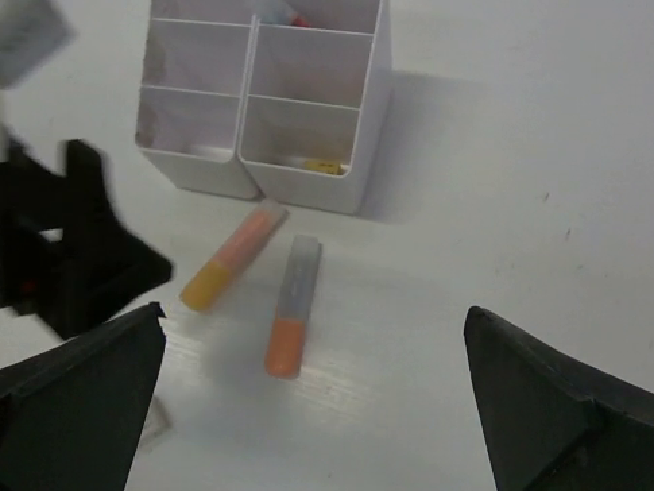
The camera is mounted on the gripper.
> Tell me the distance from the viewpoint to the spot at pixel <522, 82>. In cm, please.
Approx. 48.3 centimetres
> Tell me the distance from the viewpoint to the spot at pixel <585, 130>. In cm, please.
Approx. 45.5 centimetres
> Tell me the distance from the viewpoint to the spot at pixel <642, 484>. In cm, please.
Approx. 6.3 centimetres
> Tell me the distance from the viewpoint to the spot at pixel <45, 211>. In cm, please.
Approx. 24.8 centimetres
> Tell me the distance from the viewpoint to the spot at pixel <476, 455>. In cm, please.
Approx. 37.6 centimetres
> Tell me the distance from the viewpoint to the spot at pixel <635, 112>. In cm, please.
Approx. 45.3 centimetres
